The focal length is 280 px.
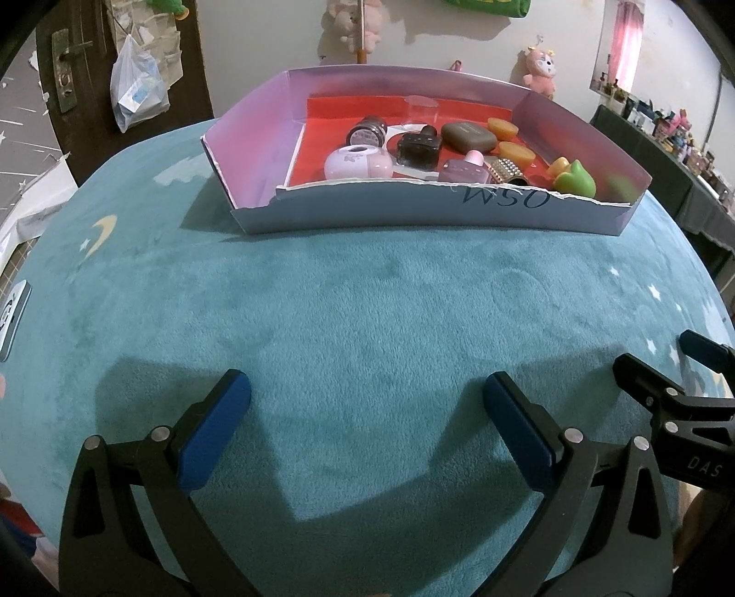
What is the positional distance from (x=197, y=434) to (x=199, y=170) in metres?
0.259

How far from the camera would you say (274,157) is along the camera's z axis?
206mm

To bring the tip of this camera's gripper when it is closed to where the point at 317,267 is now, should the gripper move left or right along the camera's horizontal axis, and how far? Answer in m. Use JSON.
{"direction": "left", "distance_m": 0.025}

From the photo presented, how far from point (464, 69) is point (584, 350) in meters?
1.223

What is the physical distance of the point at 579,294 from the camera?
0.138 m

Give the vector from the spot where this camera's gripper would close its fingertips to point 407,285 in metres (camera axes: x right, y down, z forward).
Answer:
(0.021, -0.038, 0.011)

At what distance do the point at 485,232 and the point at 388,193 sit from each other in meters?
0.073

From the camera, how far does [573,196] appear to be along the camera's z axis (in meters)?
0.135

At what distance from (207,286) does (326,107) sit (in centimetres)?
24.9

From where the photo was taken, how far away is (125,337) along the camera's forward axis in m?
0.118

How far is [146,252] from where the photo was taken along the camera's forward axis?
0.159 meters

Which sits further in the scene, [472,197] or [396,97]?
[396,97]

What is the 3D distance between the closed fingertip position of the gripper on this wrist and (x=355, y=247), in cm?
6.6

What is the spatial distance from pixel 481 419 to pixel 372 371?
5.0cm

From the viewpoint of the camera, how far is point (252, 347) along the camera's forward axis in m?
0.120

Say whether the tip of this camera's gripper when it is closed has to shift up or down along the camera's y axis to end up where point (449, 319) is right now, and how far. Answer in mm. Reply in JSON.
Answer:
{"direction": "up", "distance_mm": 22}

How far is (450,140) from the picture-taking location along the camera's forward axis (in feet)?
0.789

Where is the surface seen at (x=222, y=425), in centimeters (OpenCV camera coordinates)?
(-4.8, 4.5, 7.9)

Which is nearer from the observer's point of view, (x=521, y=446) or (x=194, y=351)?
(x=521, y=446)

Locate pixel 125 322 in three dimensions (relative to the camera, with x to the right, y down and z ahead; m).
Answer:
(-0.143, 0.018, 0.124)

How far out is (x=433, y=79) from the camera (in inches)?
10.11

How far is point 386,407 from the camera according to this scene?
4.14 inches

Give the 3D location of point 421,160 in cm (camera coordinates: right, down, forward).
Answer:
(4.5, -10.4, 20.4)

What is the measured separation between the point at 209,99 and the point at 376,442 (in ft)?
4.706

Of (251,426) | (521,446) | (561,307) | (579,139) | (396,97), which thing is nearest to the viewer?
(521,446)

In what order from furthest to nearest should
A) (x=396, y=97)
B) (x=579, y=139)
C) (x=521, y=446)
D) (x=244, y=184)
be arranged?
1. (x=396, y=97)
2. (x=579, y=139)
3. (x=244, y=184)
4. (x=521, y=446)
